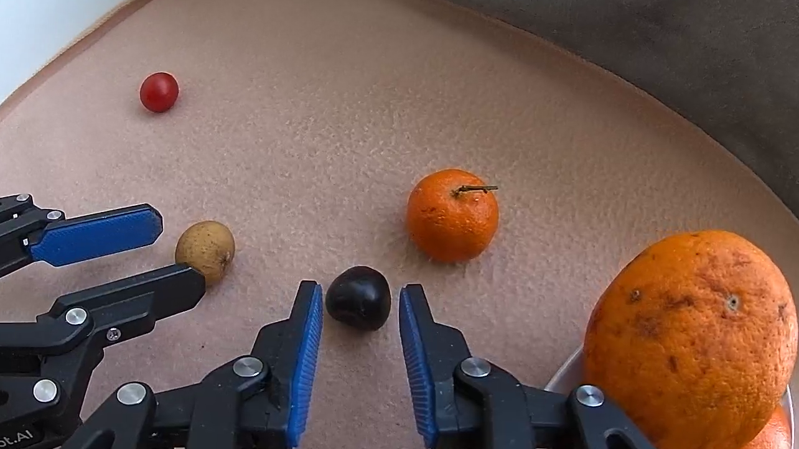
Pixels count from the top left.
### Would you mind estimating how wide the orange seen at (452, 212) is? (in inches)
1.4 inches

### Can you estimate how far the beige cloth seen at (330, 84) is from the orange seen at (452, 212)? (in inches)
4.6 inches

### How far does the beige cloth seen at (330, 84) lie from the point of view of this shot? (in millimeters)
213 millimeters

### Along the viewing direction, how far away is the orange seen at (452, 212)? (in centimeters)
13.6 centimeters

